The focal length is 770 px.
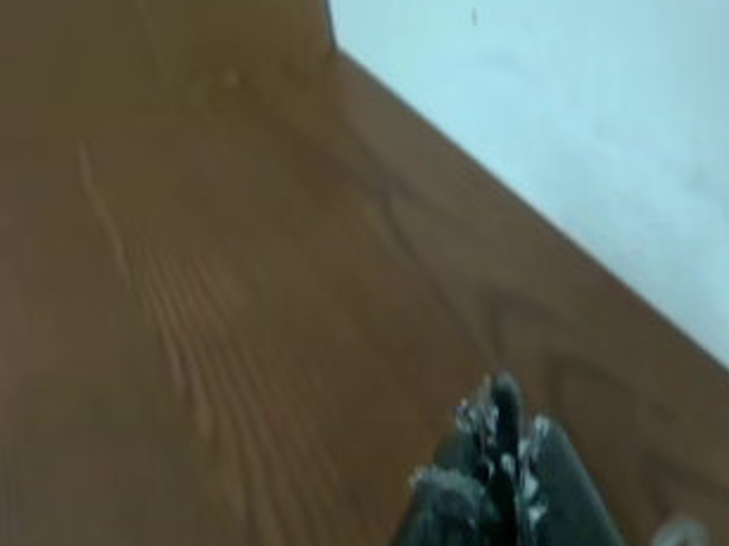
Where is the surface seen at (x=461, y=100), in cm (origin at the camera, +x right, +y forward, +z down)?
(10.1, 77.5, -17.6)

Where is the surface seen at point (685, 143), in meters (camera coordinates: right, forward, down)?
(0.220, 0.499, -0.089)

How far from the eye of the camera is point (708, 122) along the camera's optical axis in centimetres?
46.9

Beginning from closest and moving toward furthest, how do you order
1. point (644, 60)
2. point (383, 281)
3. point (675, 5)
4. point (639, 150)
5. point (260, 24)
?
point (675, 5) → point (644, 60) → point (639, 150) → point (383, 281) → point (260, 24)

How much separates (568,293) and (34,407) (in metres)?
0.435

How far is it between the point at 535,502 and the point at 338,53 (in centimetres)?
99.8

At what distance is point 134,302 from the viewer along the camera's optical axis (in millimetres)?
722

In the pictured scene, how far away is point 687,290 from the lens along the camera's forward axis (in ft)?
1.861

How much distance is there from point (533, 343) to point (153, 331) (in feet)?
1.054

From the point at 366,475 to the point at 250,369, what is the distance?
0.473 feet

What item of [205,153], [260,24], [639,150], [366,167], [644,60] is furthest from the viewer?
[260,24]

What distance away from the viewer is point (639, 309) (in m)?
0.618

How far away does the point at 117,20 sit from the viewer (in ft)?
2.985

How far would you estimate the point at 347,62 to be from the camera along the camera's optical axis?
39.44 inches

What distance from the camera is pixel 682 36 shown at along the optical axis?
1.501 ft

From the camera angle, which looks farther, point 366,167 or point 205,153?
point 205,153

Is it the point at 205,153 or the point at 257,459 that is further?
the point at 205,153

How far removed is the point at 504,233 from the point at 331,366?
8.21 inches

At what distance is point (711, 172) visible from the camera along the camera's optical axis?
19.18 inches

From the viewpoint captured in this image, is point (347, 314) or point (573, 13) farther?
point (347, 314)

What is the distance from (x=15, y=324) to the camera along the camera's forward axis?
2.377ft

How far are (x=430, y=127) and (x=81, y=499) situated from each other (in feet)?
1.663

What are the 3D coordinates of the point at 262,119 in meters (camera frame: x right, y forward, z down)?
(-0.116, 0.922, -0.180)
